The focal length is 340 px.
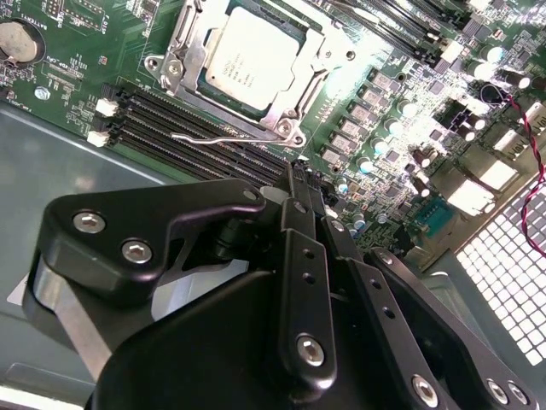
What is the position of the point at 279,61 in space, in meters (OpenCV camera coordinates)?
(0.004, -0.075, 0.179)

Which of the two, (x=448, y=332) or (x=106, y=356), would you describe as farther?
(x=448, y=332)

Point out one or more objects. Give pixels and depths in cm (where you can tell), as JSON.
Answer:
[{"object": "cpu cover", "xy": [299, 89], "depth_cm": 18.8}, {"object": "thin wire lever", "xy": [210, 141]}]

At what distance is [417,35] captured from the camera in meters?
0.177

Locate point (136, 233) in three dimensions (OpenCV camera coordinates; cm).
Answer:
(-3.1, 0.7, 7.7)

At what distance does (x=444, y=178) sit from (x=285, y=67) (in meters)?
0.120

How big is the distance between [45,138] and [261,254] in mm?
163

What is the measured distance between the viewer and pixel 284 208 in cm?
11.9

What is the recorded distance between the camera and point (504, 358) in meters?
0.158

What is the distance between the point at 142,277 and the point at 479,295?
18.6cm

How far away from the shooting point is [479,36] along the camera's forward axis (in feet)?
0.589

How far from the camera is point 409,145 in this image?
21.2 cm

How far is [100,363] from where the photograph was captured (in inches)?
2.51

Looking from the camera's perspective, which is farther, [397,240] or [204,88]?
[397,240]

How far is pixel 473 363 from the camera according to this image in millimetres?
84

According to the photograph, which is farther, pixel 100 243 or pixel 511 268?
pixel 511 268

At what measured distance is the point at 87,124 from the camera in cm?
20.6
